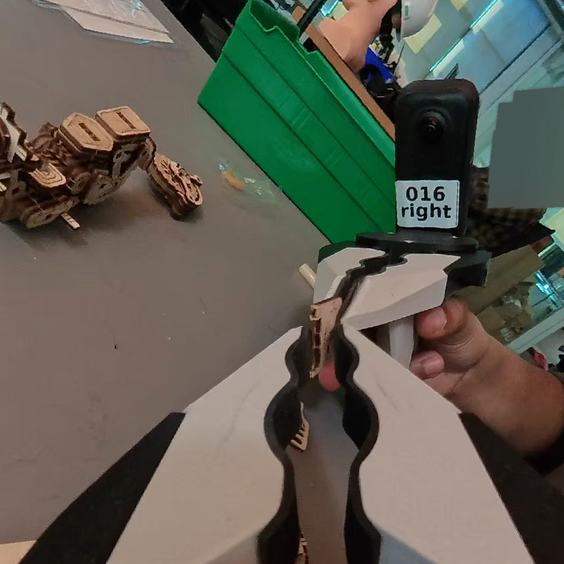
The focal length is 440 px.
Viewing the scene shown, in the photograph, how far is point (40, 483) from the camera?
0.435ft

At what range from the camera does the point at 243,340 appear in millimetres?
259

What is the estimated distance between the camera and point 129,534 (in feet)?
0.21

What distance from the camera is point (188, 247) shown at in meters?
0.29

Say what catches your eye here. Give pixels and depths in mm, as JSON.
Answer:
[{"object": "green bin", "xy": [293, 131], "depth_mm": 470}, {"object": "assembled wooden model", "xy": [61, 165], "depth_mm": 206}]

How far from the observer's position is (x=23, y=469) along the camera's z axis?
0.436ft

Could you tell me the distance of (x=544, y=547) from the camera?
0.06 m

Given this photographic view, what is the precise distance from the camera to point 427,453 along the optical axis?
0.252 ft

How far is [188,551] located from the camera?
0.06m

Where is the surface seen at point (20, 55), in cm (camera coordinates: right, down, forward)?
(-15.0, -12.4, 31.2)
